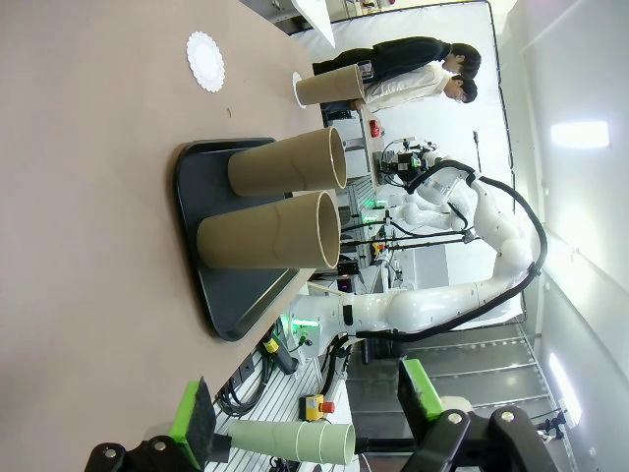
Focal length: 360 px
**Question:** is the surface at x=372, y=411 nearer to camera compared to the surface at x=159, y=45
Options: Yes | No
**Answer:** No

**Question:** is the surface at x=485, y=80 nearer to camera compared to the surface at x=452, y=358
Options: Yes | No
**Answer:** Yes

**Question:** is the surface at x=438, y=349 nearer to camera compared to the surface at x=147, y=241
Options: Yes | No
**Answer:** No

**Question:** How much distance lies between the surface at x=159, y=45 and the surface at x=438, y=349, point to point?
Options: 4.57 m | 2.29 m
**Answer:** 4.57 m

